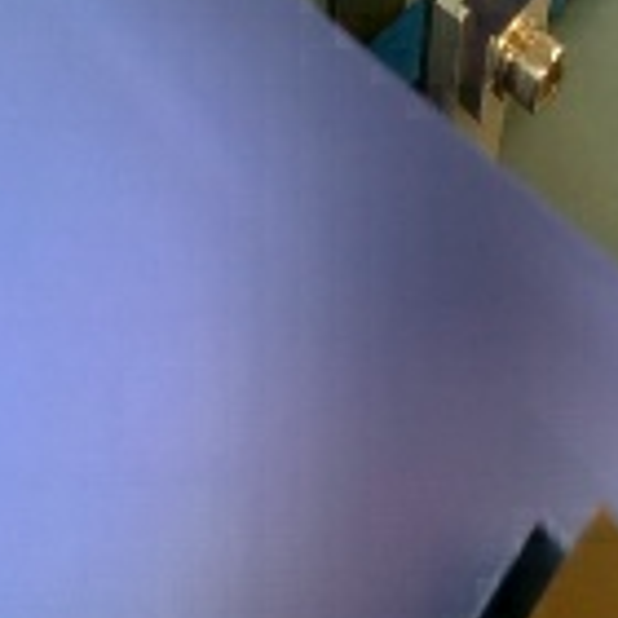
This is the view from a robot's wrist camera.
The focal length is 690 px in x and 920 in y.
How far is pixel (452, 11) located from pixel (253, 531) in cm? Return JSON.
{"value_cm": 7.9}

Depth reading at pixel (333, 373) in cm? Return JSON.
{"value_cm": 6.8}

Is it the case that pixel (421, 81) is closer to the camera than pixel (452, 11)? Return JSON.
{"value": false}

